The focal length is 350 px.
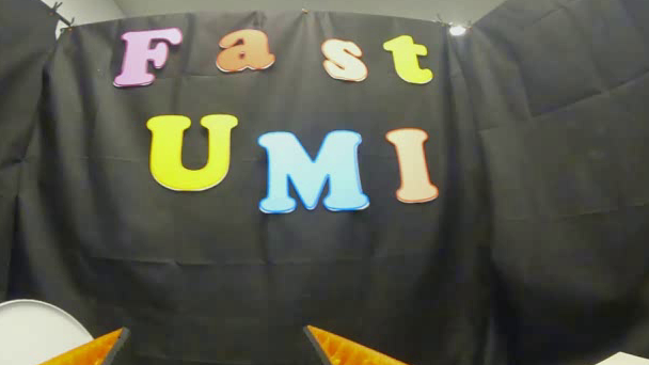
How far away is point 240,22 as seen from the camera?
1.475 metres

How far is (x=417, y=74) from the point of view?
1.479 meters

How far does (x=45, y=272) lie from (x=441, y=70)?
1890mm

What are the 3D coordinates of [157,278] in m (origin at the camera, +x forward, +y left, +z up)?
(0.974, 0.512, -0.353)

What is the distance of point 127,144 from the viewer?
1.111 meters

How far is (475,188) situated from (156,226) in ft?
3.826

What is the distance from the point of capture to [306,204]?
1.153 m

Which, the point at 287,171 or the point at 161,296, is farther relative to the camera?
the point at 287,171

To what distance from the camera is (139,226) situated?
1.014 metres

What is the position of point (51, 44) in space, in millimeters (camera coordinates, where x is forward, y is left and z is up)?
(1197, 1268, 815)

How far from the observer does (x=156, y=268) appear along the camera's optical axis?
3.226 ft

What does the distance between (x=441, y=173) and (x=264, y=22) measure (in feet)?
3.605

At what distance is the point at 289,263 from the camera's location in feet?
3.526

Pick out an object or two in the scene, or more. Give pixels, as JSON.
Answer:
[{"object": "white lid", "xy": [14, 339]}]

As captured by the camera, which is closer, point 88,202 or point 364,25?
point 88,202

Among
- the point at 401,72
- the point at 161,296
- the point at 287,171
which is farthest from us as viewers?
the point at 401,72

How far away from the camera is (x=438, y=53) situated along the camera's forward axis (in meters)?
1.566

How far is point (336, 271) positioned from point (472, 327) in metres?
0.622
